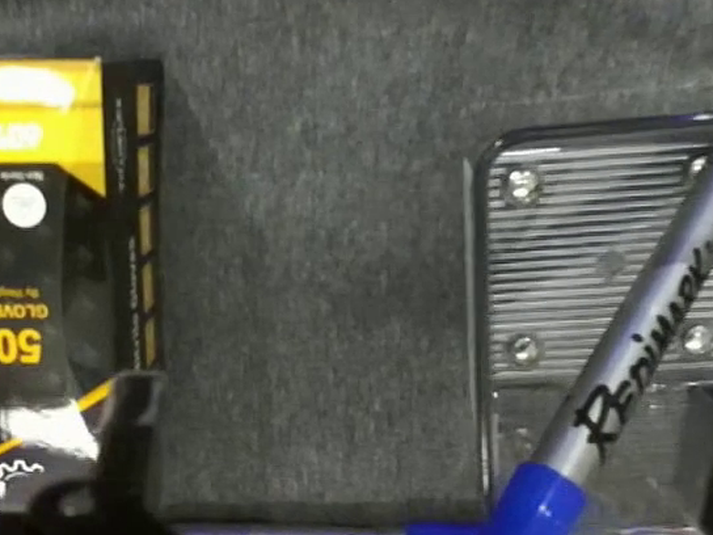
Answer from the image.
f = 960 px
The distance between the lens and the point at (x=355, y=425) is 317 mm.
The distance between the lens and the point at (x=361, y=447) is 319 mm.
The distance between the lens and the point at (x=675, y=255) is 258 mm.
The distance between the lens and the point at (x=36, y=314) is 244 mm.
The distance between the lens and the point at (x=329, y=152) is 295 mm.
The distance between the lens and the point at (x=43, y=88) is 233 mm.
